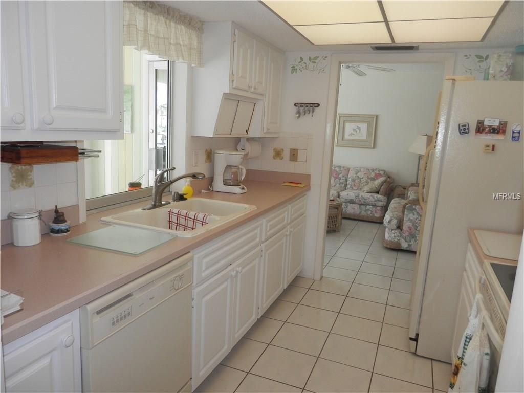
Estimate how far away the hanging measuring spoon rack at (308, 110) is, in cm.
345.3
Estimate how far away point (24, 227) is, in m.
1.516
